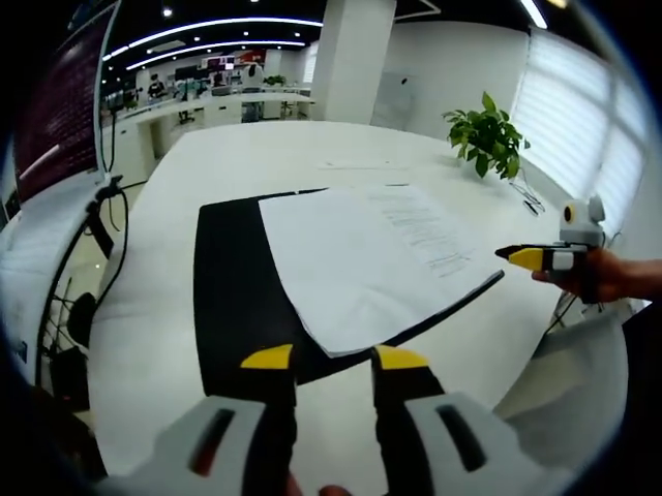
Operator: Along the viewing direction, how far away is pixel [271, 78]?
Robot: roughly 400.0 centimeters
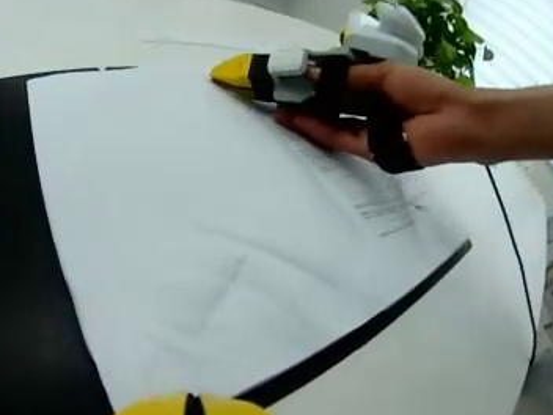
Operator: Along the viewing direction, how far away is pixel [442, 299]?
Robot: roughly 23.9 centimeters
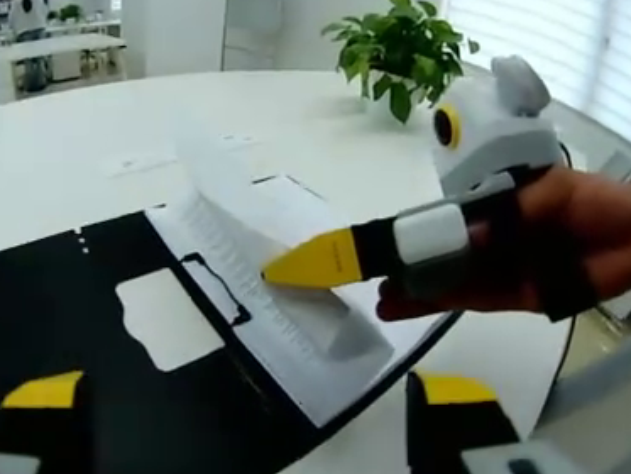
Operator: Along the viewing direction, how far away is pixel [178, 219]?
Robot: roughly 37.8 centimeters
